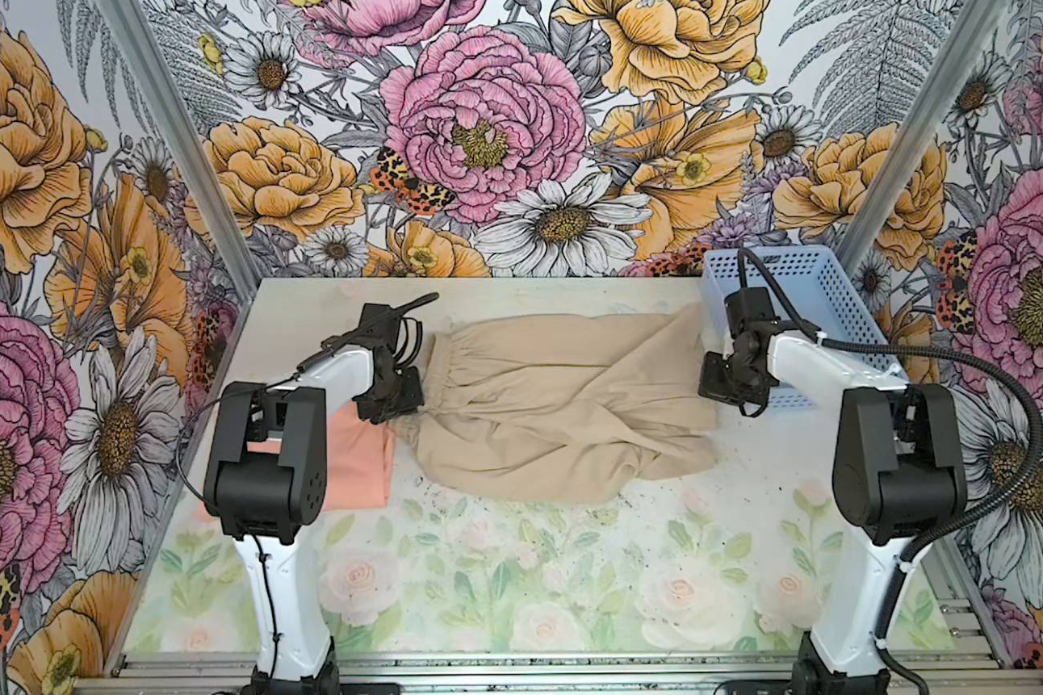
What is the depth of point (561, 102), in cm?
98.8
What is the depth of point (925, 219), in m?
1.013
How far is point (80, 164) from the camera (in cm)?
79.2
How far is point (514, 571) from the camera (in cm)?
87.3
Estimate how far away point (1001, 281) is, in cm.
85.8
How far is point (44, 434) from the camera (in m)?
0.733
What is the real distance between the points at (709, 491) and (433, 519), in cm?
42.7
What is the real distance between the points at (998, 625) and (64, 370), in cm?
129.7
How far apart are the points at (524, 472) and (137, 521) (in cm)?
58.0
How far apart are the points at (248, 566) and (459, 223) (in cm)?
75.1
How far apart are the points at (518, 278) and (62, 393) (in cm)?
78.2
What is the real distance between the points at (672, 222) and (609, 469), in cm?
50.7
